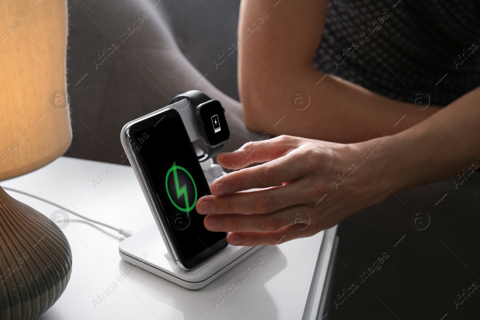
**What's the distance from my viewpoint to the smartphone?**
42.7 centimetres.

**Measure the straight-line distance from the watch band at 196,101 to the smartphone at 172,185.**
8.2 centimetres.

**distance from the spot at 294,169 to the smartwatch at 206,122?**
9.2 centimetres.

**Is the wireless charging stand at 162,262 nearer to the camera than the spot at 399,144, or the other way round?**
The wireless charging stand at 162,262.

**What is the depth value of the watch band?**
45.4 centimetres.

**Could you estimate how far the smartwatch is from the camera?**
45.4 centimetres.

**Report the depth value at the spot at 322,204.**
46.0 centimetres.

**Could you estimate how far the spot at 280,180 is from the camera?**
42.6 centimetres.

